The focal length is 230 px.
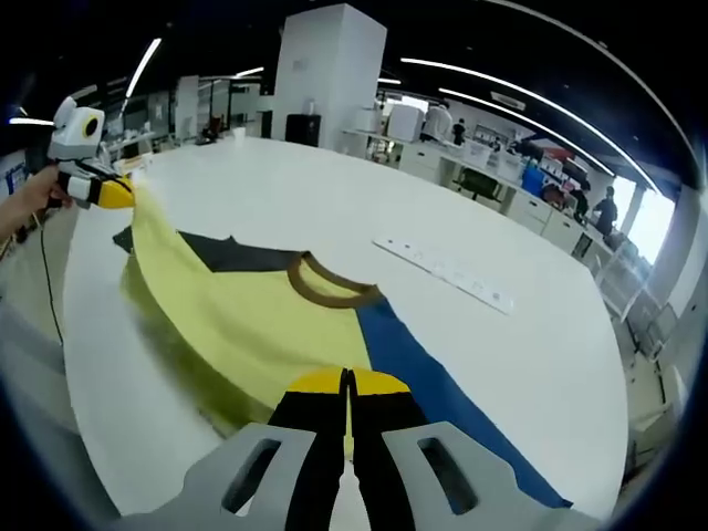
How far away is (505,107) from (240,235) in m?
7.061

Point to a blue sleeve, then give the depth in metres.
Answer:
[443,398], 0.211 metres

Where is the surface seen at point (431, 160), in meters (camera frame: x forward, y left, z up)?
(1.990, -0.794, 1.021)

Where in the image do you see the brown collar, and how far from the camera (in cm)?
(326,282), 33.2 cm

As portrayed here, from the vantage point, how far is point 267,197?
1.799 ft

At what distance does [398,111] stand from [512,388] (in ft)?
8.067

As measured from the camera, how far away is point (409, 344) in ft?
0.874

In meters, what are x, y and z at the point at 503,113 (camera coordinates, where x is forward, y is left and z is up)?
(4.234, -4.150, 4.134)

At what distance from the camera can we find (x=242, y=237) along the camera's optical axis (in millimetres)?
399

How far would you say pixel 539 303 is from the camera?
14.38 inches

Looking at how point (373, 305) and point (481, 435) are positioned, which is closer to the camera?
point (481, 435)

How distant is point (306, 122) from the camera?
2294mm

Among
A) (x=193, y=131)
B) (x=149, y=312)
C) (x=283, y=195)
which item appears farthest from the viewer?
(x=193, y=131)

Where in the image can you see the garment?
(254, 321)

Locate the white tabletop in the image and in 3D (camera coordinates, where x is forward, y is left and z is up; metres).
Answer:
(331, 199), at (0.578, 0.046, 0.172)

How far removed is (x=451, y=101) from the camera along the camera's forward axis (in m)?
4.880

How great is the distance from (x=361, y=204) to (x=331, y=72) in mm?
2570

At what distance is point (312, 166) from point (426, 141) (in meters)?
2.371

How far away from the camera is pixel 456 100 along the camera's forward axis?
4.789 meters

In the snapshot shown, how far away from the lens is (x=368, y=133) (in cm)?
220.0

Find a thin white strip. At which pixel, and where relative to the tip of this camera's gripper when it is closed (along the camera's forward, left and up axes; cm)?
(443, 273), offset (26.7, -15.6, 4.3)

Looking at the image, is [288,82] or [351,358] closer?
[351,358]

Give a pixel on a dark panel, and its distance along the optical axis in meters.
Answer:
(238, 257), 0.347 meters
